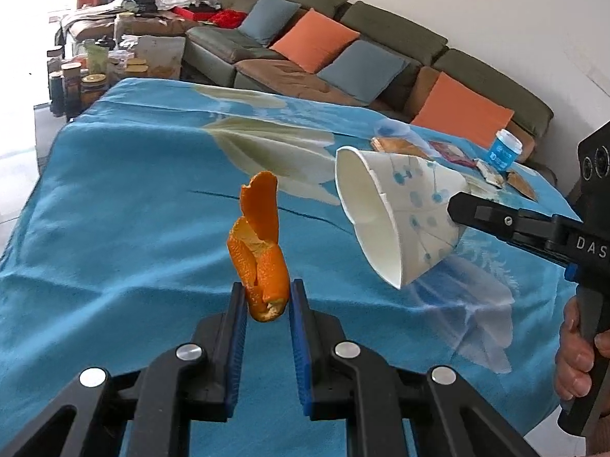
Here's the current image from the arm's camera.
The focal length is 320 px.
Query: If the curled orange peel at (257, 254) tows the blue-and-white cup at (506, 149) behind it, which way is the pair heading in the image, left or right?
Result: left
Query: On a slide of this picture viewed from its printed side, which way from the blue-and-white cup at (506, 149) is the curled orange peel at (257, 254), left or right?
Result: left
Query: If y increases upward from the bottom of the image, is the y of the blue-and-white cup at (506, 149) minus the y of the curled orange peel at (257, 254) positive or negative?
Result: positive
